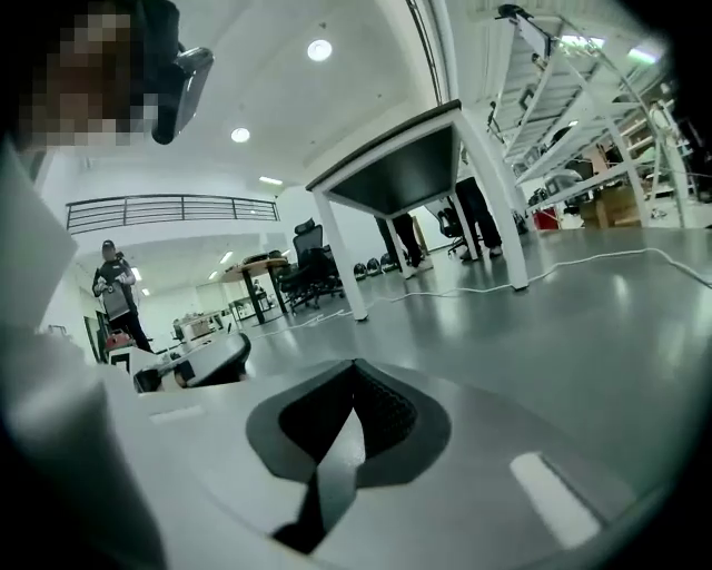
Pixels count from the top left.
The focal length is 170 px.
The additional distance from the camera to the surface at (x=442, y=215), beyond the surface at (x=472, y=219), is 0.8 m.
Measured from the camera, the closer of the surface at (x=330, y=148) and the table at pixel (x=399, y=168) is the table at pixel (x=399, y=168).
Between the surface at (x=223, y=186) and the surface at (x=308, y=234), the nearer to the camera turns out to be the surface at (x=308, y=234).
